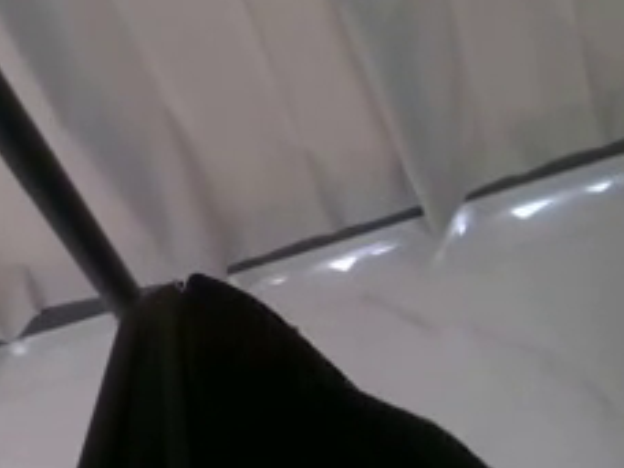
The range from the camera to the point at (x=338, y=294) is 149.7 cm.
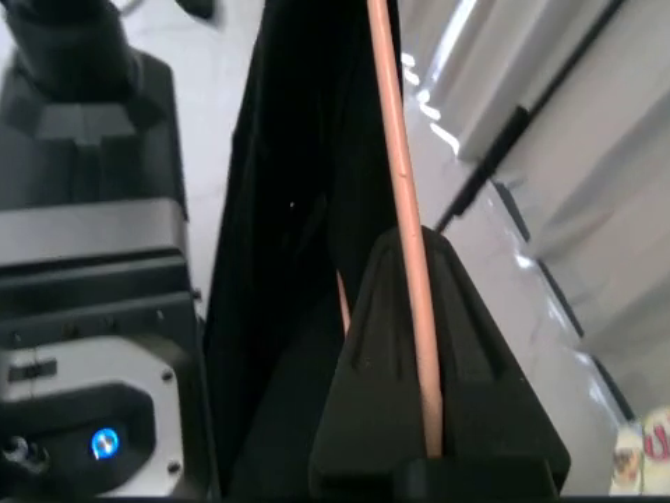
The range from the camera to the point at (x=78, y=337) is 34.3 cm.
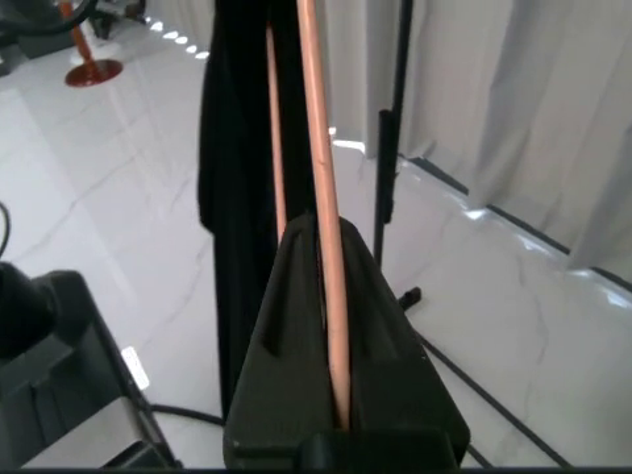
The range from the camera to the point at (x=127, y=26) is 323.4 cm.
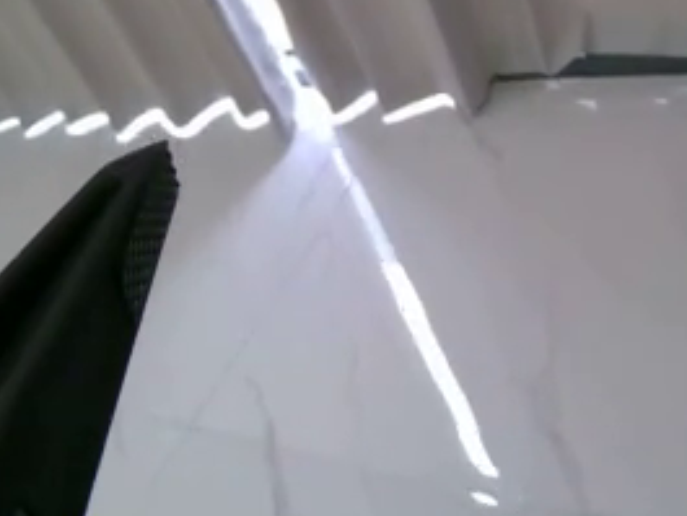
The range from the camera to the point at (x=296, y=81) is 187.3 cm.
